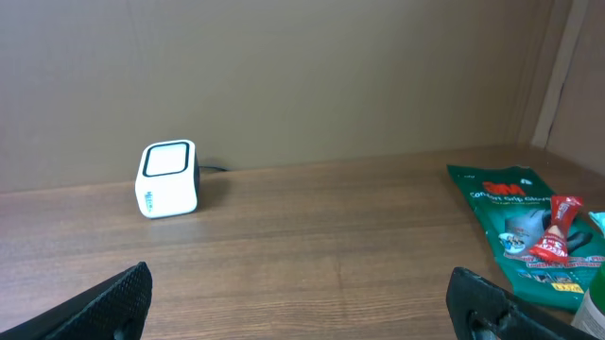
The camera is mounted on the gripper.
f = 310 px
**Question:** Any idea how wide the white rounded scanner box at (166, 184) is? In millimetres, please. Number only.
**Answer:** 95

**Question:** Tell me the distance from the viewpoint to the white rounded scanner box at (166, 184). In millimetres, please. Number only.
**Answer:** 476

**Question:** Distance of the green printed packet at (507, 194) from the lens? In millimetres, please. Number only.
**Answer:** 463

